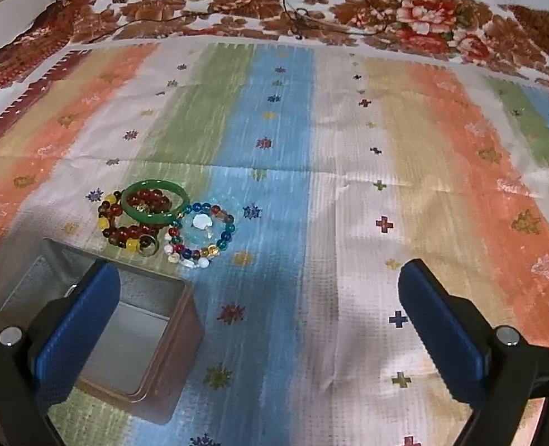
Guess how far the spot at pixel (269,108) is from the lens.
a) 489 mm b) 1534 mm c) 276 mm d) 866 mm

a) 489 mm

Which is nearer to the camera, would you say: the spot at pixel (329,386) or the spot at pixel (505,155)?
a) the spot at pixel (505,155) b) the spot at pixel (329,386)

b) the spot at pixel (329,386)

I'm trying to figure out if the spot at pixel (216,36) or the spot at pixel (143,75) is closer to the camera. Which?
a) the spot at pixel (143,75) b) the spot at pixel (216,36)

a) the spot at pixel (143,75)

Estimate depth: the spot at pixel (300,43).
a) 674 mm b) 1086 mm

a) 674 mm

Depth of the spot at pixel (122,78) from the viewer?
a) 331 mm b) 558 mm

b) 558 mm

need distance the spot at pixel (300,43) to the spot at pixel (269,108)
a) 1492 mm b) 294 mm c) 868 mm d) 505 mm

b) 294 mm

